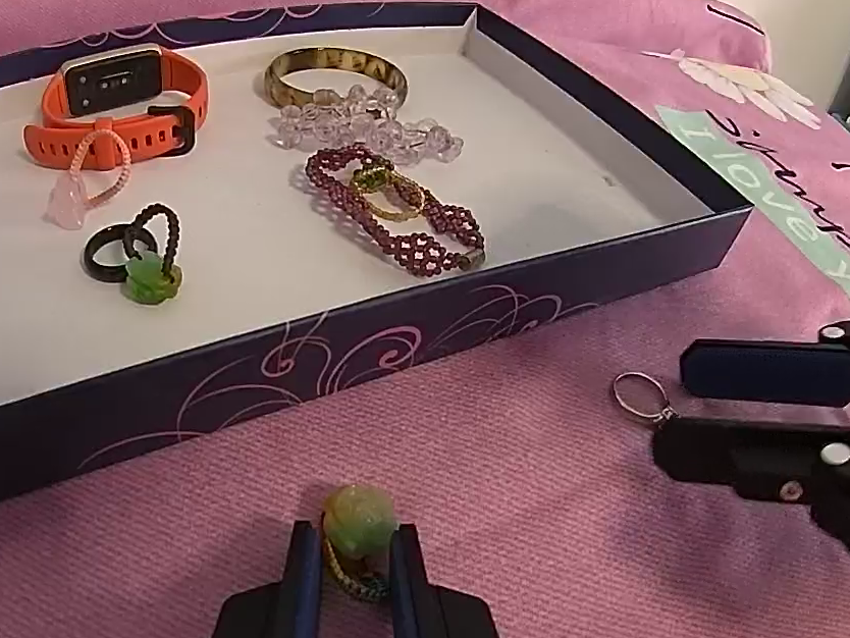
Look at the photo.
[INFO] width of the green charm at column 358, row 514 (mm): 15
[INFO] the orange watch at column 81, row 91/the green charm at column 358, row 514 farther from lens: orange watch
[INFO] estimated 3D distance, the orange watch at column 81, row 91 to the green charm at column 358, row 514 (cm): 20
